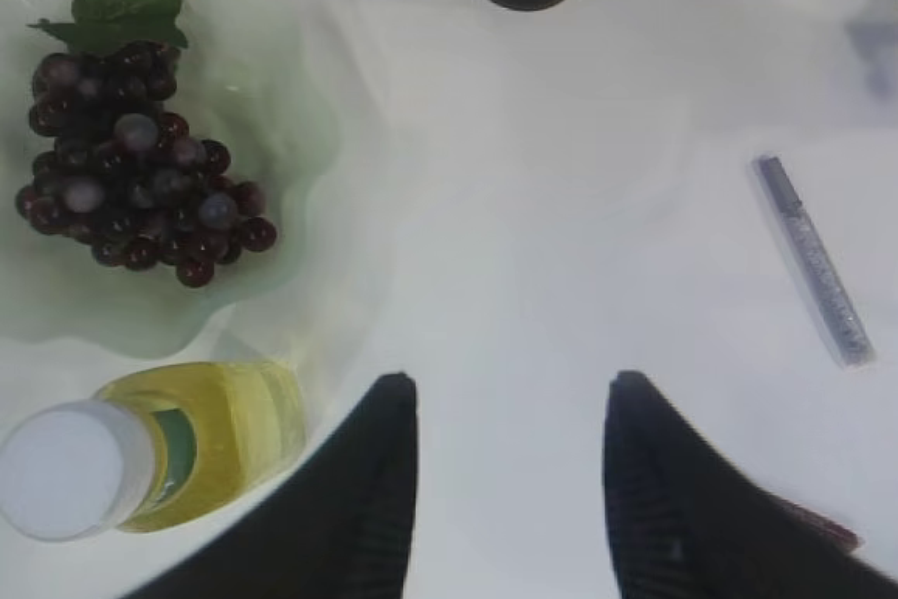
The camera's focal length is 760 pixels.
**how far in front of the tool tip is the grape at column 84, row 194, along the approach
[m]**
Still 0.24 m.

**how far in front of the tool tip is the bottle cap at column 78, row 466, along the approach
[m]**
Still 0.08 m.

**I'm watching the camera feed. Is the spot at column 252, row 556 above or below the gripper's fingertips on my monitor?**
In the shot, the spot at column 252, row 556 is below the gripper's fingertips.

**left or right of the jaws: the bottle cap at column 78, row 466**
Confirmed: left.

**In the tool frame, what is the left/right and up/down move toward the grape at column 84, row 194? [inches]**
It's 8 in left and 2 in down.

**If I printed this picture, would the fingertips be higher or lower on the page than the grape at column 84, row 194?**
The fingertips are lower in the picture.

